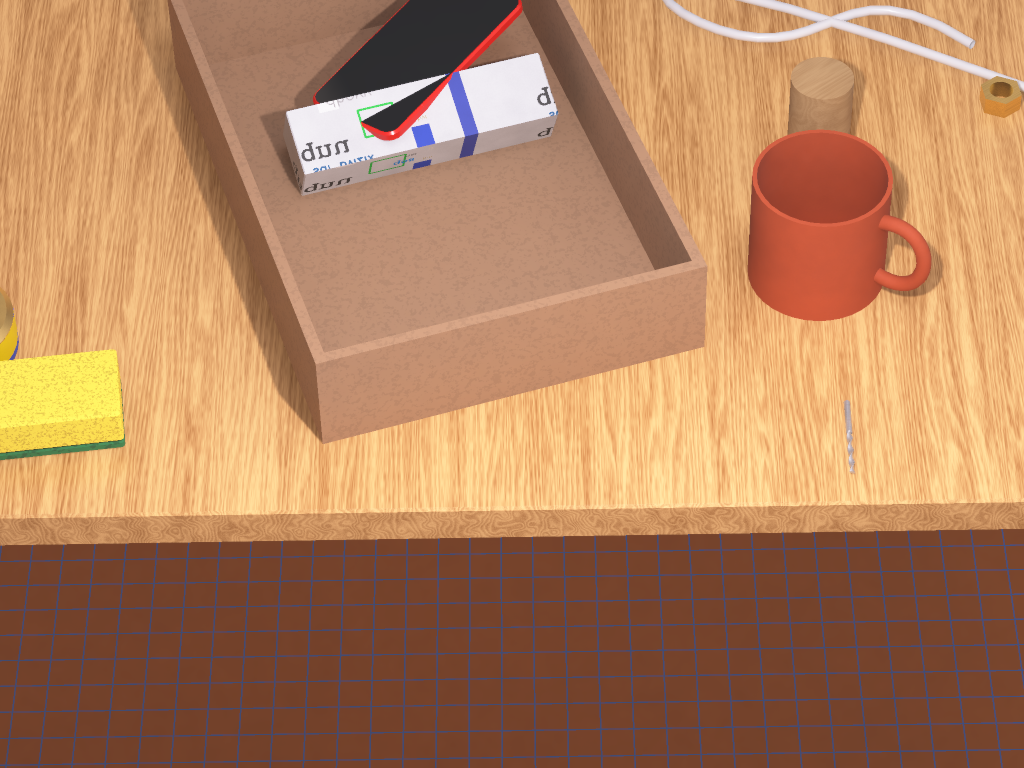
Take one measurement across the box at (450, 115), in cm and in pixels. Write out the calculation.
Physical span ≈ 18.6 cm
Endpoints: (289, 154), (551, 92)
Apparent span = √((551 − 289)² + (154 − 92)²) = 269 px
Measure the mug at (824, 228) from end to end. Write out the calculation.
Physical span ≈ 12.5 cm
Endpoints: (786, 135), (858, 311)
Apparent span = √((858 − 786)² + (311 − 135)²) = 190 px
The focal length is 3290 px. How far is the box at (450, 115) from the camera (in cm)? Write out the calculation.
Depth = focal length × physical span / apparent span = 3290 × 18.6 / 269 = 227.5 cm
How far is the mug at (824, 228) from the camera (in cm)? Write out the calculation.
Depth = focal length × physical span / apparent span = 3290 × 12.5 / 190 = 216.4 cm
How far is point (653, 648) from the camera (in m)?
3.093
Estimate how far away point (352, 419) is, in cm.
209.2
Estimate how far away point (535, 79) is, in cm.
225.6
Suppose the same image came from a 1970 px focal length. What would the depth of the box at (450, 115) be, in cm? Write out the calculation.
Depth = focal length × physical span / apparent span = 1970 × 18.6 / 269 = 136.2 cm
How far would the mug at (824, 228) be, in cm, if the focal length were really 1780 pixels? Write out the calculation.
Depth = focal length × physical span / apparent span = 1780 × 12.5 / 190 = 117.1 cm
